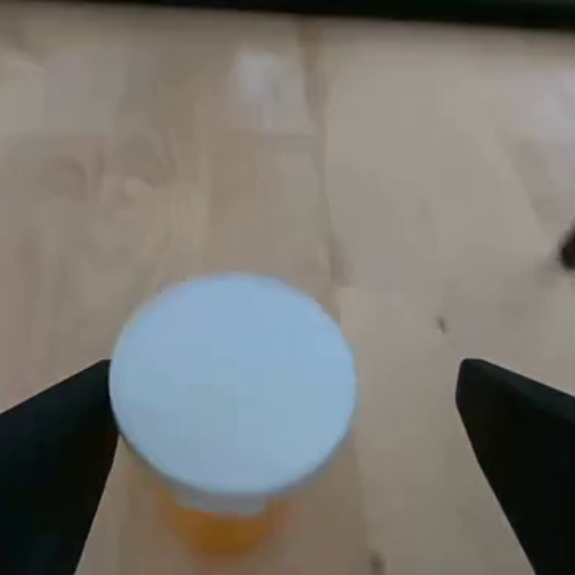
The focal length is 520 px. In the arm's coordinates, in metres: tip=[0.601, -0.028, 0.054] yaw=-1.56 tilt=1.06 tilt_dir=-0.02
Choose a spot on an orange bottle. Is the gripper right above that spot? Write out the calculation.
Orange bottle: at (235, 398)
Going straight down, the gripper lands at: (290, 379)
Error right in the picture ≈ -0.012 m
Error up in the picture ≈ -0.012 m
Picture right, in the arm's axes = (cos(yaw), sin(yaw)) = (cos(-1.56), sin(-1.56)) = (0.011, -1.000)
Picture up, in the arm's axes = (-sin(yaw), cos(yaw)) = (1.000, 0.011)
Move = error right × picture right + error up × picture up = -0.012 × (0.011, -1.000) + (-0.012) × (1.000, 0.011) = (-0.012, 0.012) m
Goal = tip + move = (0.601, -0.028) + (-0.012, 0.012) = (0.589, -0.016) m
Length of the move = √((-0.012)² + 0.012²) = 0.017 m
Lined up (within 0.02 m)? 0.017 < 0.02, so yes
